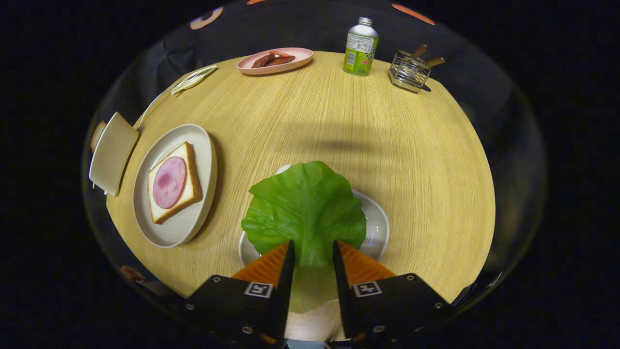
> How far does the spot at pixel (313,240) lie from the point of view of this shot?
12.8cm
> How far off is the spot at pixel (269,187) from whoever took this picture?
14.9cm
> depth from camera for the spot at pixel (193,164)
17.5cm
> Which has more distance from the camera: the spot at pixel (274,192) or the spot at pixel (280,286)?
the spot at pixel (274,192)
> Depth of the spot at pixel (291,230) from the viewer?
13.5cm
